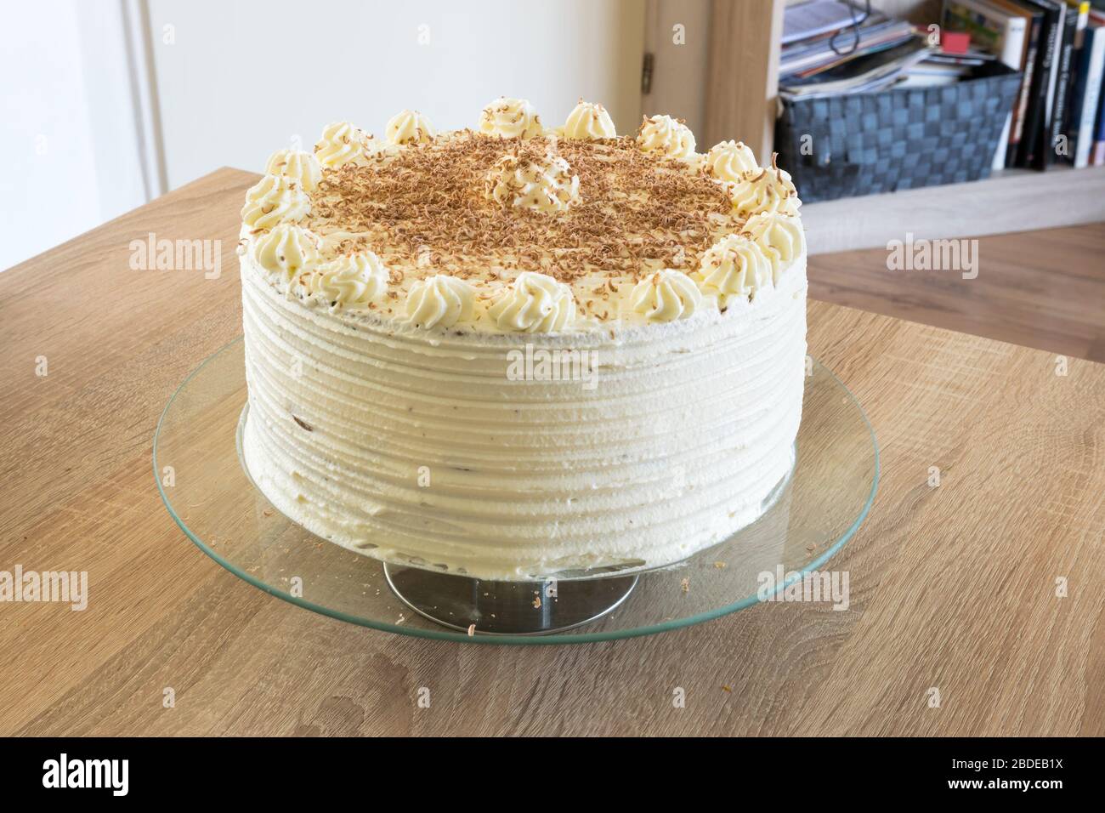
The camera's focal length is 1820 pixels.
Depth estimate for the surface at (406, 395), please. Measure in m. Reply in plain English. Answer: From the viewpoint of this photo, the surface at (406, 395) is 0.76 m away.
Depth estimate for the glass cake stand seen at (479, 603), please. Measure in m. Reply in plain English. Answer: From the viewpoint of this photo, the glass cake stand seen at (479, 603) is 0.81 m away.
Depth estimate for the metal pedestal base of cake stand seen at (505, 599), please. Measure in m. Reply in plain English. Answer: From the viewpoint of this photo, the metal pedestal base of cake stand seen at (505, 599) is 0.82 m away.
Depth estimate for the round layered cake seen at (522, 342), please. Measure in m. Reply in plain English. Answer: From the viewpoint of this photo, the round layered cake seen at (522, 342) is 0.75 m away.
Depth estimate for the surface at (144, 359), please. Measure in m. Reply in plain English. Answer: From the viewpoint of this photo, the surface at (144, 359) is 1.03 m away.
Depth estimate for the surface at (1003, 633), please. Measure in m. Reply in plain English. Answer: From the viewpoint of this photo, the surface at (1003, 633) is 0.83 m away.
